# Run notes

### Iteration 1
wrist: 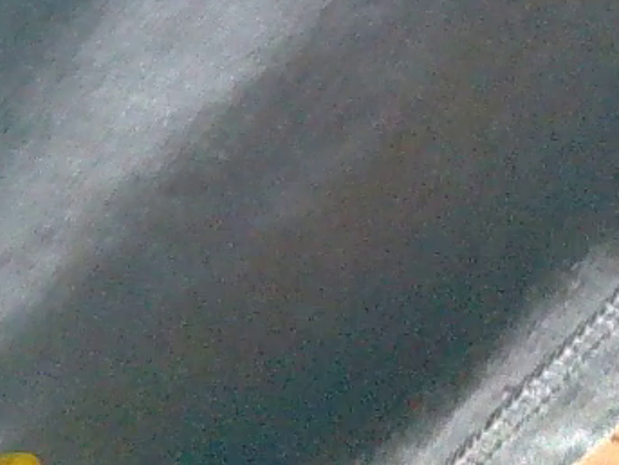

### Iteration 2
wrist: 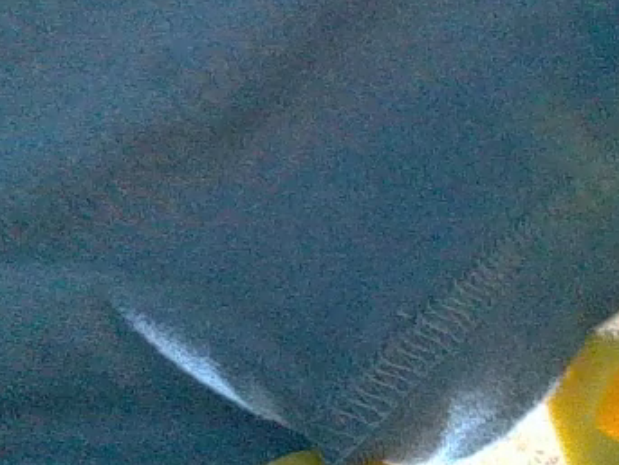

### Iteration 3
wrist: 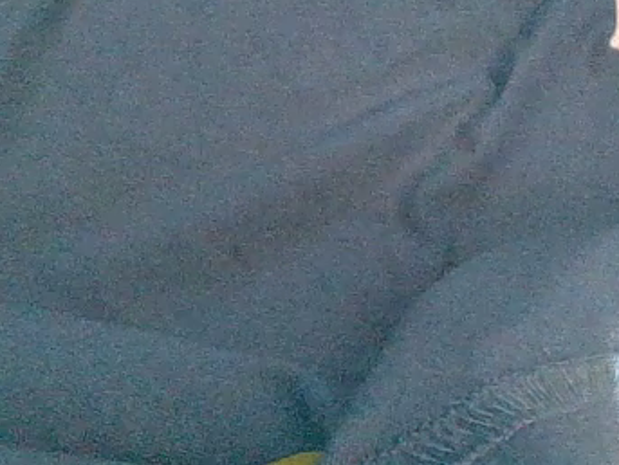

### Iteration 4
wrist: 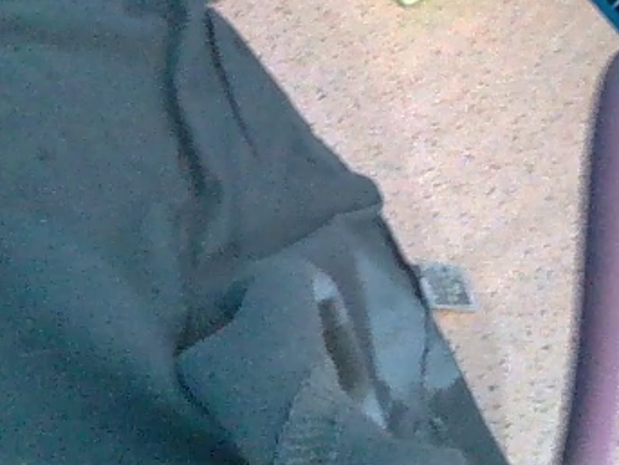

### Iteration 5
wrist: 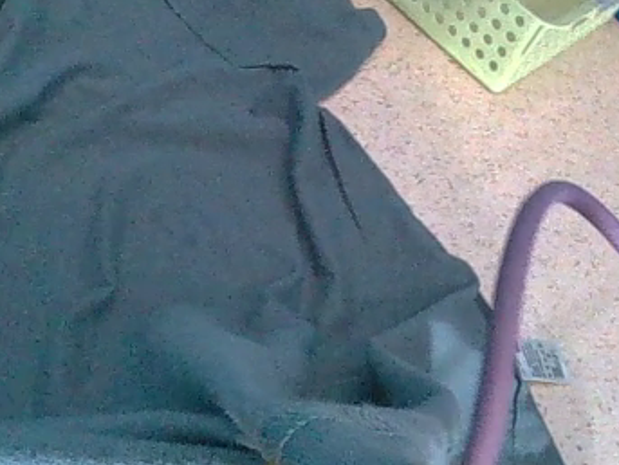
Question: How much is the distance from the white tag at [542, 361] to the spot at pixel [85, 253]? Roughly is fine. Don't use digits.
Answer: Two hundred eighty-six millimetres

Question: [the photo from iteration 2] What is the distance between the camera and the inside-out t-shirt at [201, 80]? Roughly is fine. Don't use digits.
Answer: One hundred forty-six millimetres

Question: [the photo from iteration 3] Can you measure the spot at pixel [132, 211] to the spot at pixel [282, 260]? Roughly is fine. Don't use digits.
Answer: Fifty-four millimetres

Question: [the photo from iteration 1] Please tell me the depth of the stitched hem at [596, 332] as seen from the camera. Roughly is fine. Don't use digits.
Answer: One hundred five millimetres

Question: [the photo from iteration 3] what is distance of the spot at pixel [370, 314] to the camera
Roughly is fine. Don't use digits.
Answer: Two hundred forty-nine millimetres

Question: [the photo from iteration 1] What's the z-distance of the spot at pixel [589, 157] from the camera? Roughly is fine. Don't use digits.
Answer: One hundred two millimetres

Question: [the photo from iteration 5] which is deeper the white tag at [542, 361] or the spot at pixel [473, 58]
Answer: The spot at pixel [473, 58]

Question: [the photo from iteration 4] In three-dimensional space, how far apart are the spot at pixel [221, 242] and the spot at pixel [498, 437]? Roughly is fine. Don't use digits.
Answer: One hundred seventy-nine millimetres

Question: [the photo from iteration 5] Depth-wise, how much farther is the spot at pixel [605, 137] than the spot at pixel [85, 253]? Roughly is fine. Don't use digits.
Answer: One hundred sixty-one millimetres

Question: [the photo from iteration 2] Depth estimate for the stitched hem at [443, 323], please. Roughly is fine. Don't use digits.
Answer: One hundred thirty-four millimetres

